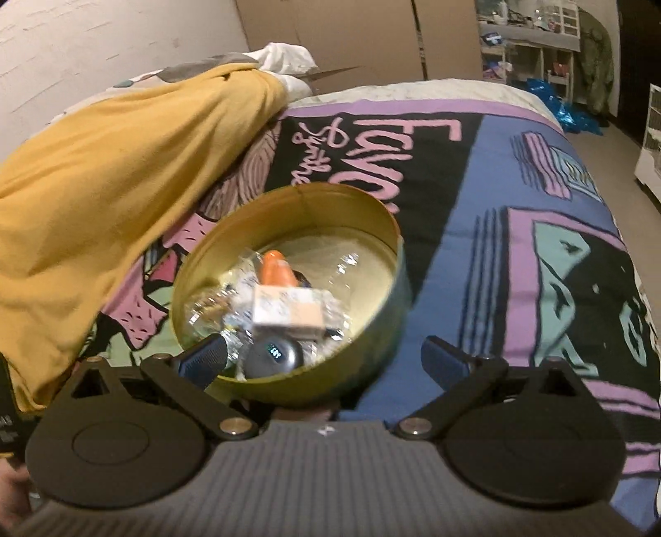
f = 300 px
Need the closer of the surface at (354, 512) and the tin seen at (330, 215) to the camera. The surface at (354, 512).
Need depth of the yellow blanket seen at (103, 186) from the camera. 43.5 cm.
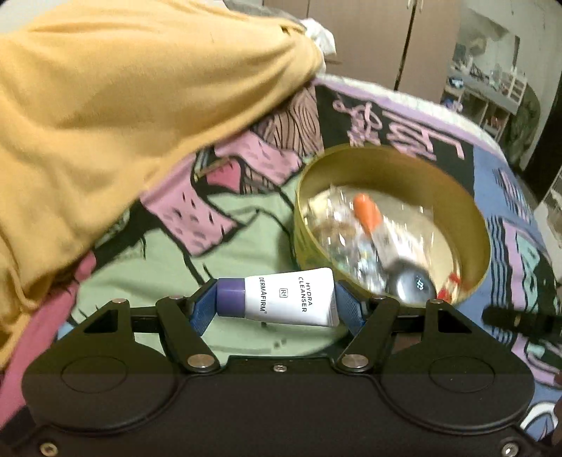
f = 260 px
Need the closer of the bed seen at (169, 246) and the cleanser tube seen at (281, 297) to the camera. The cleanser tube.
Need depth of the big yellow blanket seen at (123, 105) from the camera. 30.3 cm.
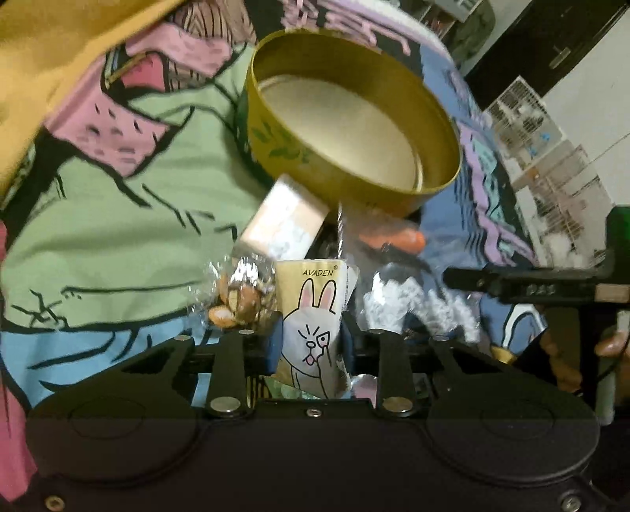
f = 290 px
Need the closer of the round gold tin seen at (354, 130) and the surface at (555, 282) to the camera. The surface at (555, 282).
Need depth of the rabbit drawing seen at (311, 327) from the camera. 12.4 cm.
